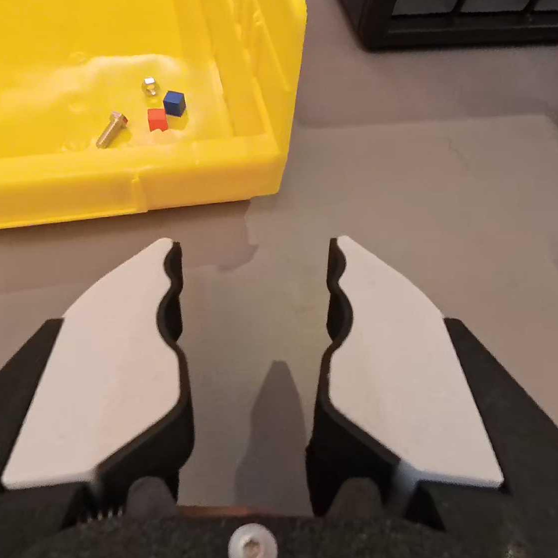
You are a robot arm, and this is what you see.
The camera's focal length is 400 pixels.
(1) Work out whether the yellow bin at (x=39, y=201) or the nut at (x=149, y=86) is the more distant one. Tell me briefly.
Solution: The nut, I'd say.
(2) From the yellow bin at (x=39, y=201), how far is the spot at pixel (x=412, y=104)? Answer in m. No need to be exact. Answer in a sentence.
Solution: That's roughly 0.24 metres.
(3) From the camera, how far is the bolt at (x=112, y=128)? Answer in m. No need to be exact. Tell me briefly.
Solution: Approximately 0.23 metres.
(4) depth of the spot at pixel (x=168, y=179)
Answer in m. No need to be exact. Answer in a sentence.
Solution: I'd say 0.17 metres.
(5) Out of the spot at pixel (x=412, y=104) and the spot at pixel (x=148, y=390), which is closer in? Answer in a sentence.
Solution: The spot at pixel (x=148, y=390) is in front.
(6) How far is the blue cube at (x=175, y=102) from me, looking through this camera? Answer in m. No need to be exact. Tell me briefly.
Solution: Looks like 0.23 metres.
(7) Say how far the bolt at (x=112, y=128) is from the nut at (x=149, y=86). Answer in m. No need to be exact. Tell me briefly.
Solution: 0.04 metres or so.
